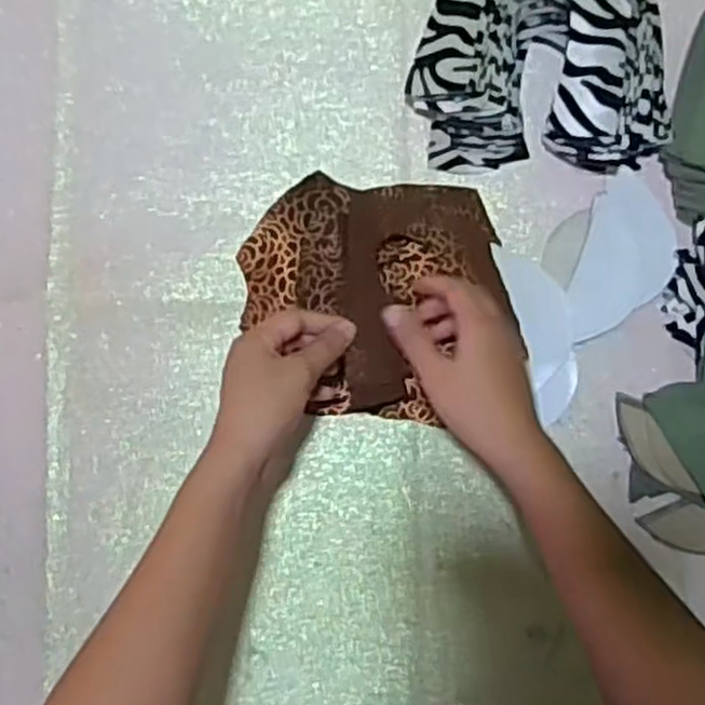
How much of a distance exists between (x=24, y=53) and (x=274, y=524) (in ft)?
1.29

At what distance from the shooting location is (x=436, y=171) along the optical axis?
2.008ft

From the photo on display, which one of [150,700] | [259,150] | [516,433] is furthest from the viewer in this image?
[259,150]

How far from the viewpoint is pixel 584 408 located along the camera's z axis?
57.8cm

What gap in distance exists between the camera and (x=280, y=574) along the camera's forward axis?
563 mm

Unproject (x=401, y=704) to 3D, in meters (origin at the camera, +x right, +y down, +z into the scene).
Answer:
(0.034, 0.242, 0.550)

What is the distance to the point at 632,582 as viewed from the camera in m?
0.42

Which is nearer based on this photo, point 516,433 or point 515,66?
point 516,433

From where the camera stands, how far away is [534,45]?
0.63 metres

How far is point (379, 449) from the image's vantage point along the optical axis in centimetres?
57.6

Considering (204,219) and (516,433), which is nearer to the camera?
(516,433)

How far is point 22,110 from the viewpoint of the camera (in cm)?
62.5

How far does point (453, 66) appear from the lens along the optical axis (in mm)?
577

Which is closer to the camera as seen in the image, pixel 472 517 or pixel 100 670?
pixel 100 670

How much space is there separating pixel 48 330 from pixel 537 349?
0.35 m

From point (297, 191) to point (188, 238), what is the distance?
0.294ft

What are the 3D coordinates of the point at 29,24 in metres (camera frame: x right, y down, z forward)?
(-0.239, -0.243, 0.637)

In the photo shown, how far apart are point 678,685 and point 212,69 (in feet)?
1.70

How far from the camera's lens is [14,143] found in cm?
62.1

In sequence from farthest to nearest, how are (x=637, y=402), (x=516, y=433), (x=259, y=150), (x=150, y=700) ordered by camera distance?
(x=259, y=150)
(x=637, y=402)
(x=516, y=433)
(x=150, y=700)

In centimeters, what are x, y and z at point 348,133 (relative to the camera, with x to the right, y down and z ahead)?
(-0.2, -16.2, 62.0)

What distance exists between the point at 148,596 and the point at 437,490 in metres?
0.24

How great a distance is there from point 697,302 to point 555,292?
0.328 ft
